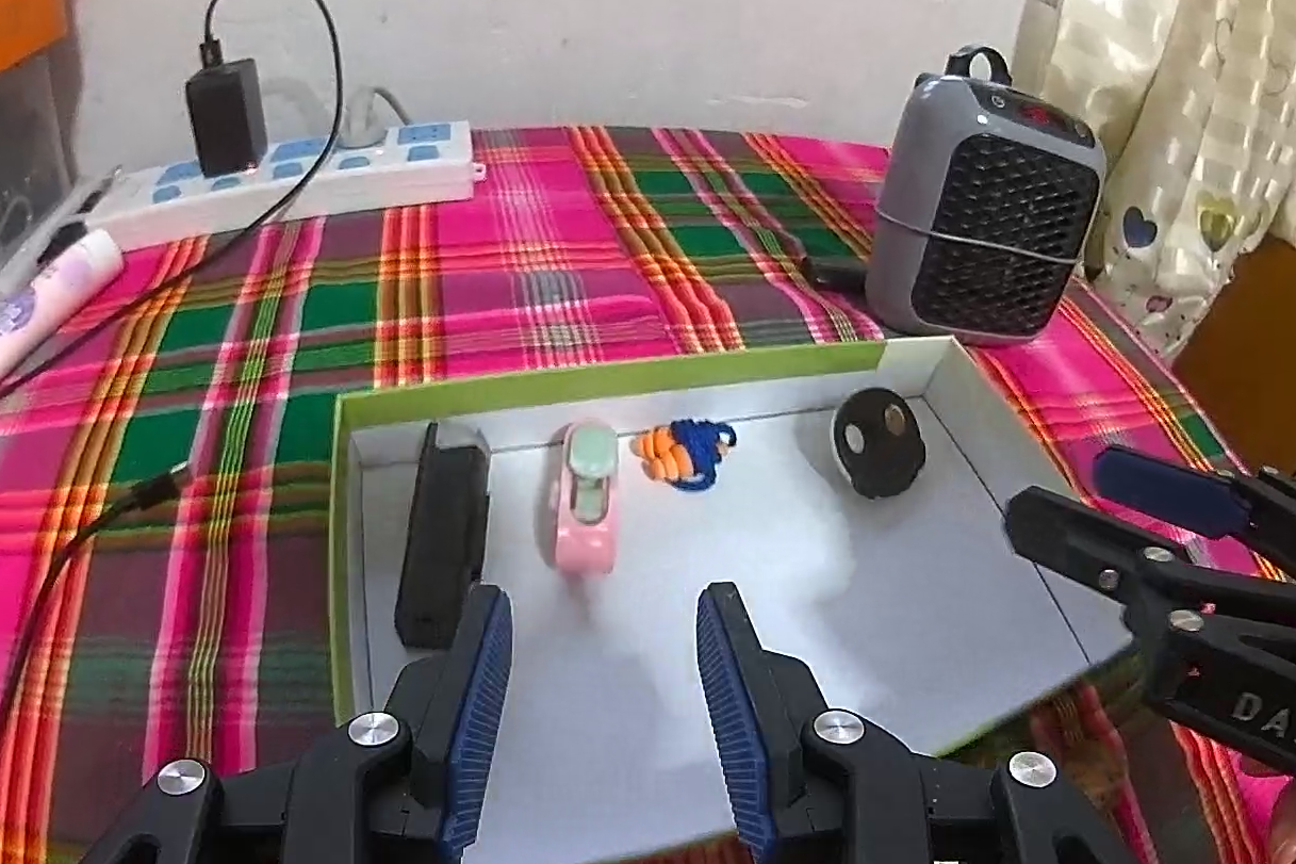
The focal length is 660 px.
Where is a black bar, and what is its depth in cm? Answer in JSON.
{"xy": [439, 538], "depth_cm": 17.1}
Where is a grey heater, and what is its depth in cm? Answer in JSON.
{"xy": [987, 224], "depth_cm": 24.5}
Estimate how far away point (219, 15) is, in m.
0.37
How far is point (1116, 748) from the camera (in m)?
0.16
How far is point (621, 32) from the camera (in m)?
0.46
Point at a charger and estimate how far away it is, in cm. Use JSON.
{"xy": [306, 181], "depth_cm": 32.4}
